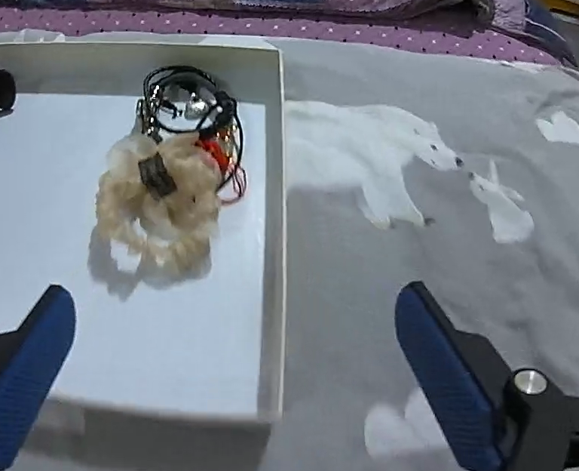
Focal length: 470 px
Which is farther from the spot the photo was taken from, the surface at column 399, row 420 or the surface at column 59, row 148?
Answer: The surface at column 59, row 148.
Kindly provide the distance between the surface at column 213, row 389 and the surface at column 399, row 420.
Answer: Approx. 9.2 centimetres.
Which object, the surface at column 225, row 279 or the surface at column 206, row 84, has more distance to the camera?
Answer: The surface at column 206, row 84.
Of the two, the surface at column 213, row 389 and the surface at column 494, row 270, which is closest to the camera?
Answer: The surface at column 213, row 389.
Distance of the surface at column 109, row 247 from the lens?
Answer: Approx. 24.7 centimetres.
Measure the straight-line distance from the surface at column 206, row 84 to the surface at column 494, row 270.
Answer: Approx. 22.7 centimetres.
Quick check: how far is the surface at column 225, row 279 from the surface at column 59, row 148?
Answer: Approx. 14.5 centimetres.
